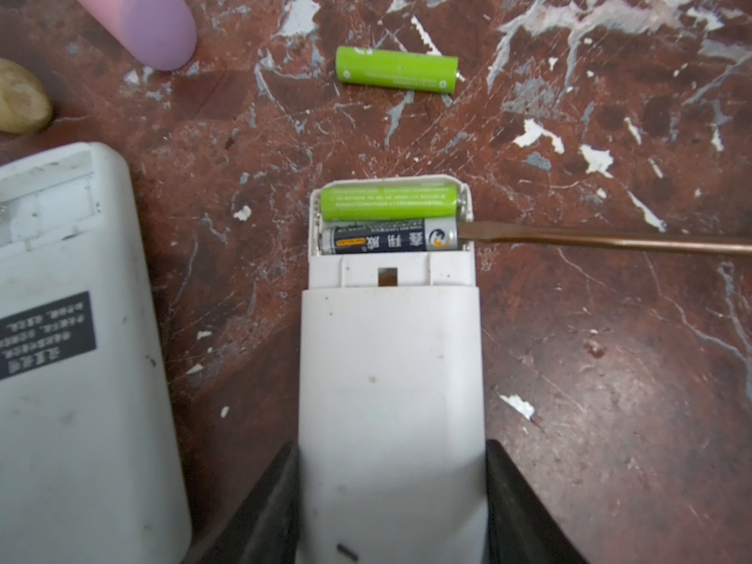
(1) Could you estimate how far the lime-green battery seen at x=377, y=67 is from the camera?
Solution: 11.1cm
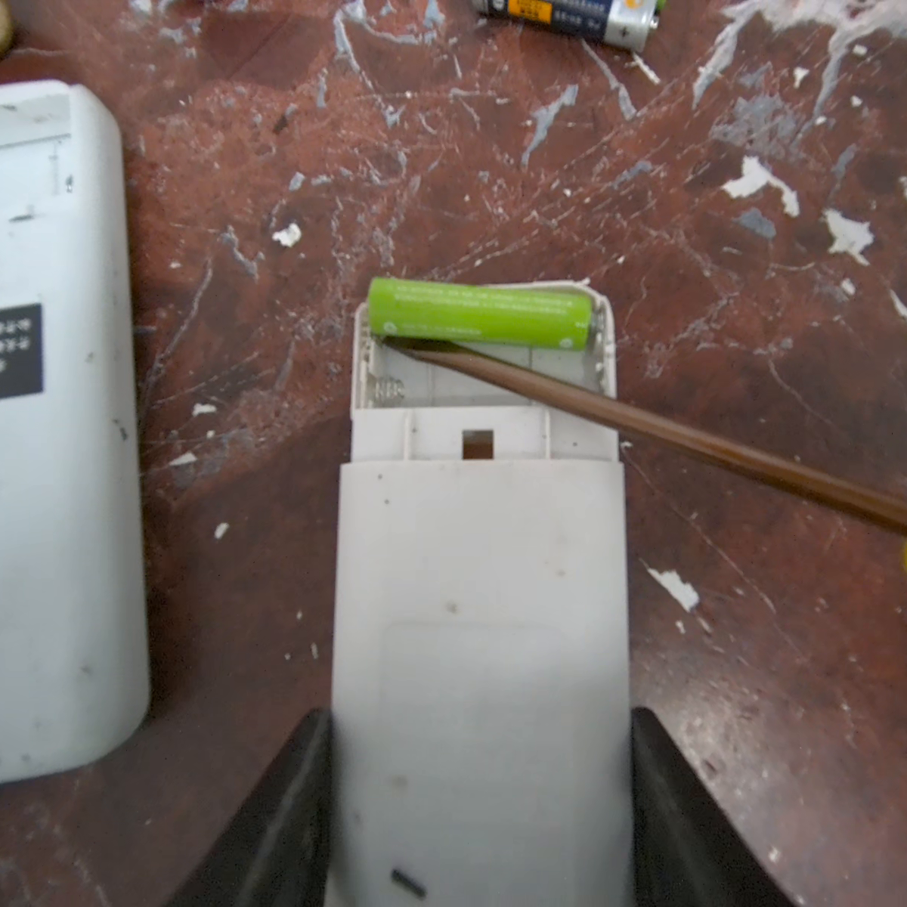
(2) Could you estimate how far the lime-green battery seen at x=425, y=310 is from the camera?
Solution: 9.8cm
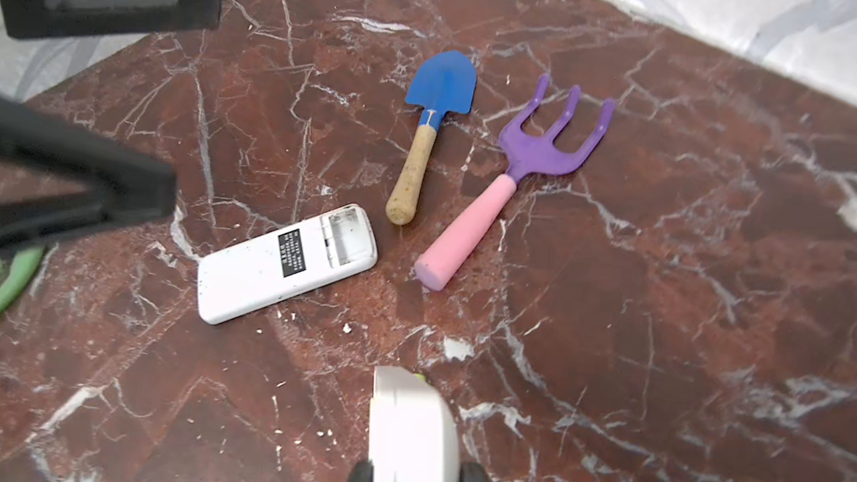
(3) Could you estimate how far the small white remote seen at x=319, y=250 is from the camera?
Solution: 33.6cm
